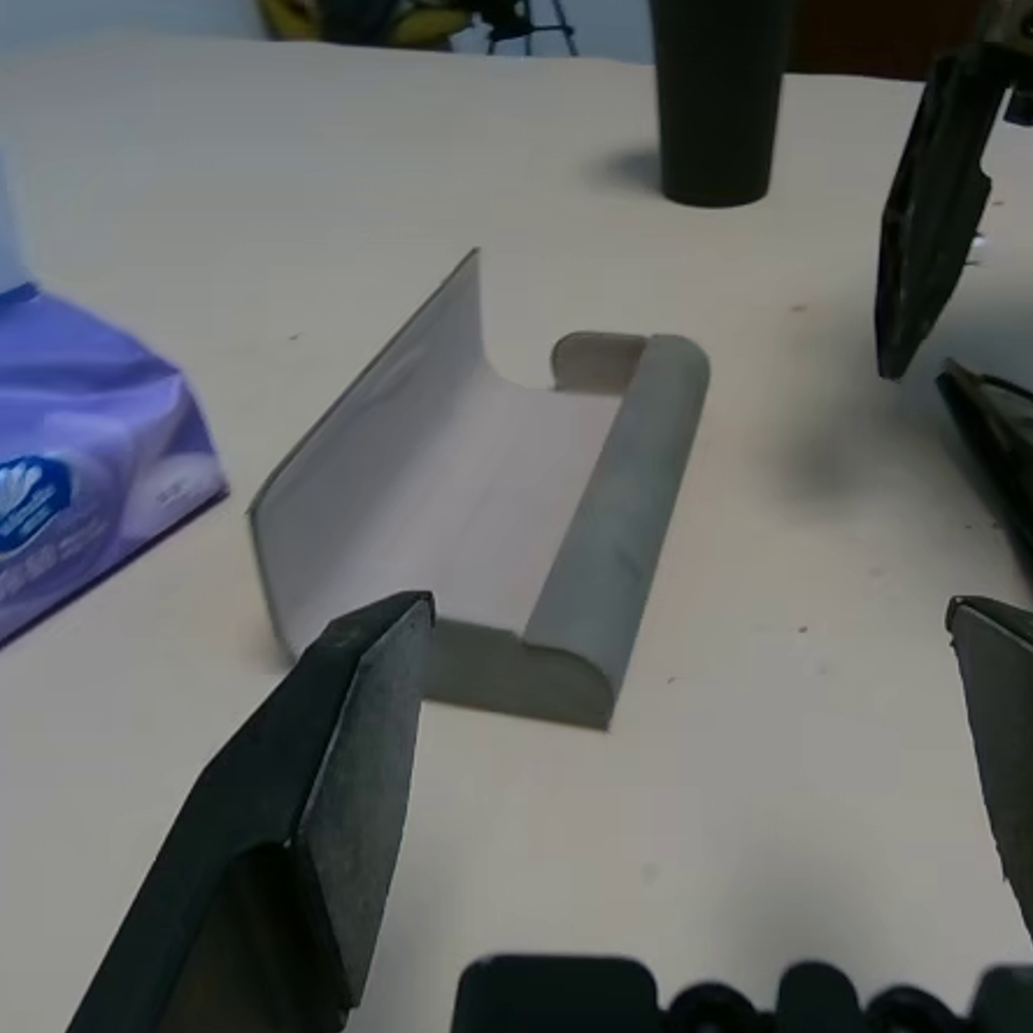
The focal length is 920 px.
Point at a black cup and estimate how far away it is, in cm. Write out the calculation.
Position in the image: (724, 19)
Endpoints: (657, 87), (780, 87)
Size in the image = 780 - 657 = 123 px
Physical size ≈ 6.2 cm
Distance = focal length × physical size / size in the image = 920 × 6.2 / 123 = 46.4 cm
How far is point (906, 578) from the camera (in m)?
0.248
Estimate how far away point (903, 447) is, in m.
0.297
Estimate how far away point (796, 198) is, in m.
0.486
